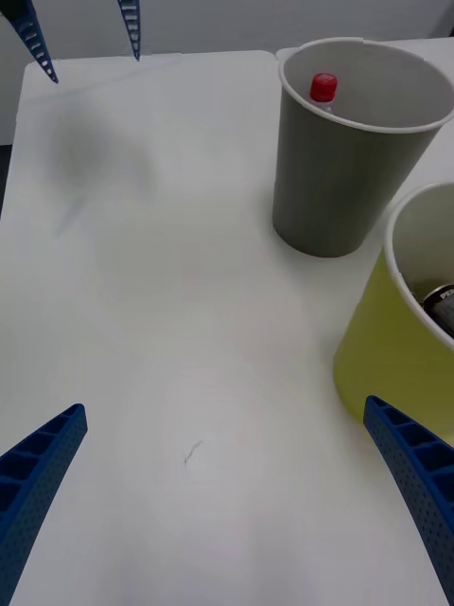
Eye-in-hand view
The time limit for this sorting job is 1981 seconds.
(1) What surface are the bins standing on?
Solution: A white tabletop
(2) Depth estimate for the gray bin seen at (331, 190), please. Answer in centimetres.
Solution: 45.3
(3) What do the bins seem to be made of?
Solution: Probably plastic
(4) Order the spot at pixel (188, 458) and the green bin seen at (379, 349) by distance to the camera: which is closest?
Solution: green bin seen at (379, 349)
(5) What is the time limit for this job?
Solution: The time limit is 1981 seconds.
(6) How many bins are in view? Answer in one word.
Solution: Two
